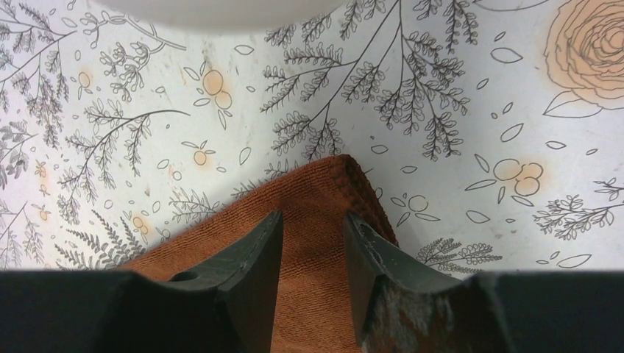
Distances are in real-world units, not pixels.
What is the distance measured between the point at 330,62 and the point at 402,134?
0.139 feet

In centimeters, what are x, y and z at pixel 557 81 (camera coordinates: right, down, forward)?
(8.3, -3.4, 10.8)

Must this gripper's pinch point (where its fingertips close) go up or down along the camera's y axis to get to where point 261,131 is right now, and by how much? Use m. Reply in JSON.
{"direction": "up", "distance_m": 0.041}

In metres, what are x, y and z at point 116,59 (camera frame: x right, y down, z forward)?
(-0.110, -0.067, 0.175)

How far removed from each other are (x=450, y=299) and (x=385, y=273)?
0.040m

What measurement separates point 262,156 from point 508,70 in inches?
4.34

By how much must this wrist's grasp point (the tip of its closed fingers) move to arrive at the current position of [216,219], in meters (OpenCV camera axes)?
(-0.054, 0.005, 0.028)

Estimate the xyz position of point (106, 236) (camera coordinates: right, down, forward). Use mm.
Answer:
(-152, 41, 231)

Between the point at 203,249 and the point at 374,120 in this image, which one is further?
the point at 203,249

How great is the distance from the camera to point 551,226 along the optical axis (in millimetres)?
123

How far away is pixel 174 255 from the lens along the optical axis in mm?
200

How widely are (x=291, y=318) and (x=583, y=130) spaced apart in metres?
0.162

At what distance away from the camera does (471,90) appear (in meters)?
0.118

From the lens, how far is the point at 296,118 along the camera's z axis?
5.80 inches

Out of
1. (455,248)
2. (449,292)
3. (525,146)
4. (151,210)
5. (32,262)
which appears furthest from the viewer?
(32,262)

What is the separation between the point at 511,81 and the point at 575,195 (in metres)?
0.049

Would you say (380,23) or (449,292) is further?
(380,23)

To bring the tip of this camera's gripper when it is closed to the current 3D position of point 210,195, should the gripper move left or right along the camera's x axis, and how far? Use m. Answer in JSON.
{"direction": "left", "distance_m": 0.058}

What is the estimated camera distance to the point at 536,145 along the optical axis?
0.381 ft

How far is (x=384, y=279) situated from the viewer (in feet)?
0.240

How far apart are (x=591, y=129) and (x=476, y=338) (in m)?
0.115

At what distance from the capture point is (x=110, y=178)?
0.209 meters

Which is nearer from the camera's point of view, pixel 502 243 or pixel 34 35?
pixel 502 243

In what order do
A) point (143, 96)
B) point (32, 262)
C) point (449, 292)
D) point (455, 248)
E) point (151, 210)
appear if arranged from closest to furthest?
point (449, 292) → point (455, 248) → point (143, 96) → point (151, 210) → point (32, 262)

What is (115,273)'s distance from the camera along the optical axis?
35mm

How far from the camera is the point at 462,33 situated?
114 millimetres

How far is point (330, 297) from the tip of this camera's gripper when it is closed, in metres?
0.050
